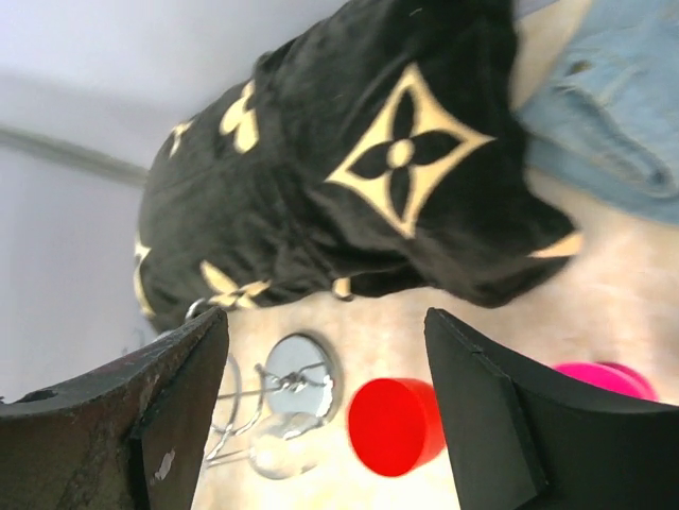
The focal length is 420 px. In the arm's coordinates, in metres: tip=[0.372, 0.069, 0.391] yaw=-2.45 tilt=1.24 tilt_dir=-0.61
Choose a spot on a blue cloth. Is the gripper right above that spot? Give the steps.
Blue cloth: at (602, 119)
Where the gripper would land: (547, 355)
Offset right in the picture ≈ 0.089 m
Offset up in the picture ≈ 0.224 m
Picture right, in the arm's axes = (cos(yaw), sin(yaw)) = (cos(-2.45), sin(-2.45)) = (-0.770, -0.638)
Picture up, in the arm's axes = (-sin(yaw), cos(yaw)) = (0.638, -0.770)
Move = offset right × picture right + offset up × picture up = 0.089 × (-0.770, -0.638) + 0.224 × (0.638, -0.770) = (0.074, -0.229) m
Goal = tip + move = (0.372, 0.069) + (0.074, -0.229) = (0.446, -0.160) m
Distance to move = √(0.074² + (-0.229)²) = 0.241 m
Lined up (within 0.02 m)? 0.241 ≥ 0.02, so no
